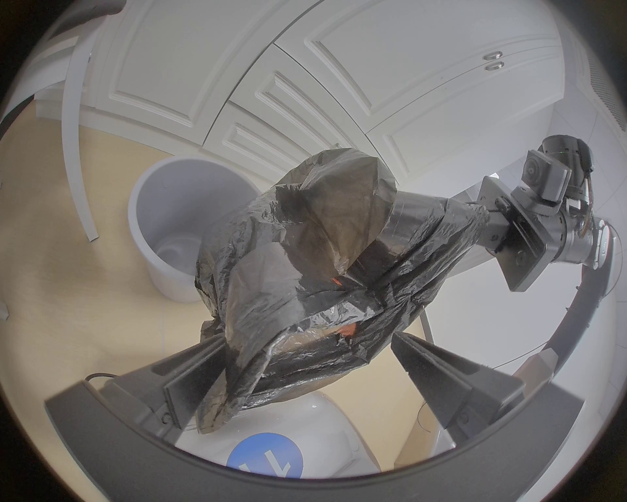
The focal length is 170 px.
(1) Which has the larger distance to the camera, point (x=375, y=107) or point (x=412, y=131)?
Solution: Point (x=412, y=131) is more distant.
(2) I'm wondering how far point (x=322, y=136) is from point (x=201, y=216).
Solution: Straight line: 434 millimeters.
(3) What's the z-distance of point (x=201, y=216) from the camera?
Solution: That's 342 millimeters.
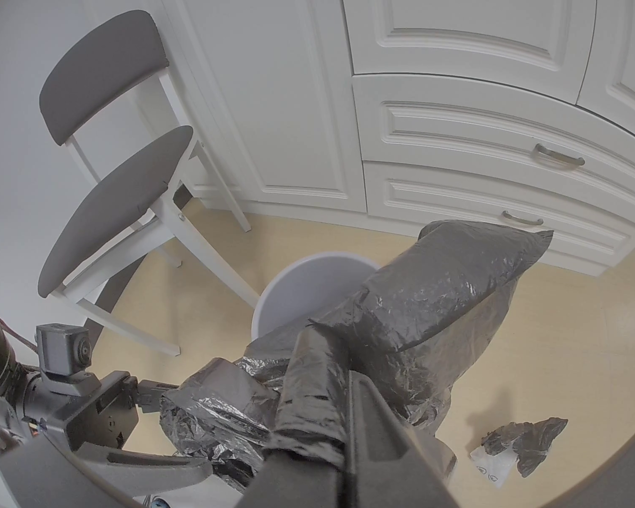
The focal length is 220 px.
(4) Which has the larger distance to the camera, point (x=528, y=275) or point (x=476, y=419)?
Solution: Point (x=528, y=275) is more distant.
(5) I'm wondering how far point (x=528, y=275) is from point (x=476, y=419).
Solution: Straight line: 424 millimeters.
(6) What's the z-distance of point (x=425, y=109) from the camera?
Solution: That's 319 millimeters.
